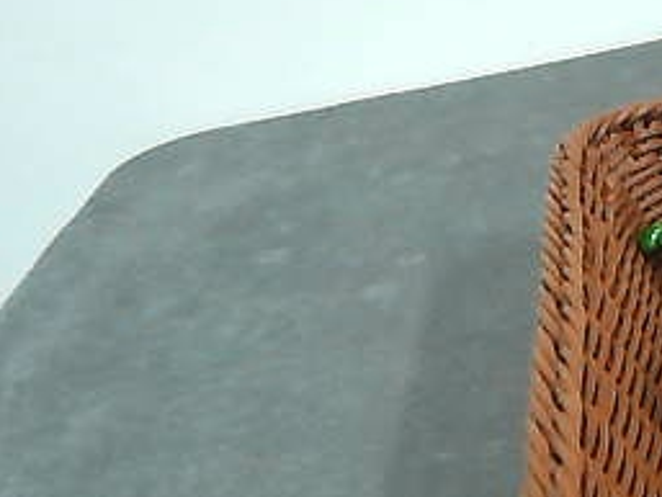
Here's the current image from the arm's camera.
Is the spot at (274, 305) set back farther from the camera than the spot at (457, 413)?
yes
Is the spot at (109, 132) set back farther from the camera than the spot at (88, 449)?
yes
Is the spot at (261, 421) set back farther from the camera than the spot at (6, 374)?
no
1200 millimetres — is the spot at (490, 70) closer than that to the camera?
yes
